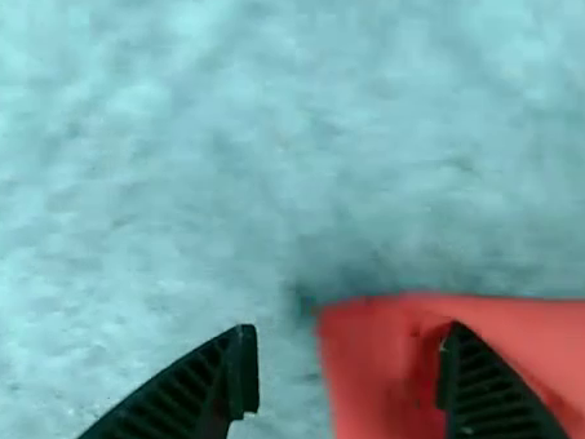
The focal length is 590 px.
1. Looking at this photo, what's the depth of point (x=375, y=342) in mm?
127
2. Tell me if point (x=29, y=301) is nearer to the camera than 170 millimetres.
Yes.
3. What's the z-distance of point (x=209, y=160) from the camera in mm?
116
